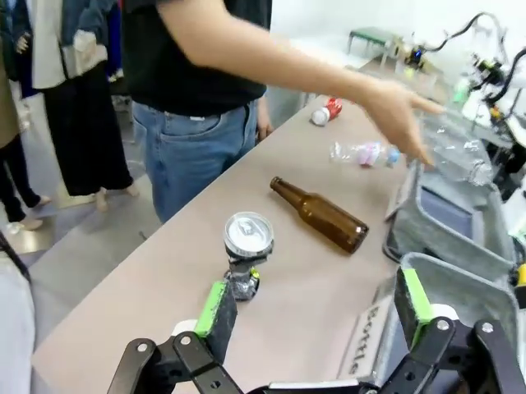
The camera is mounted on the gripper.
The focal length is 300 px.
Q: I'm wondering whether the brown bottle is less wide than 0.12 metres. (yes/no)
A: Yes.
